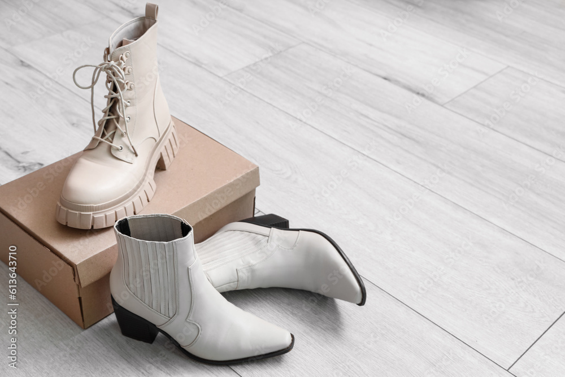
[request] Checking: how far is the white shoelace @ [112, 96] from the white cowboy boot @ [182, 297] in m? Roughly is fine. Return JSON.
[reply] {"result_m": 0.3}
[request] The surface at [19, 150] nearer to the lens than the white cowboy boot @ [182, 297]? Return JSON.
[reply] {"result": false}
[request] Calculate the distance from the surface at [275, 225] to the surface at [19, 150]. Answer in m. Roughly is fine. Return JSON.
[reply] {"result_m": 0.5}
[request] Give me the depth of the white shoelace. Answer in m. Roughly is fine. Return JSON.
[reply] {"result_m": 1.3}
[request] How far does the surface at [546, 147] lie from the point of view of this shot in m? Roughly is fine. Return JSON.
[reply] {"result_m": 1.8}
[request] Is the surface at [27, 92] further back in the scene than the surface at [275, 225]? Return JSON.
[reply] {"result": true}
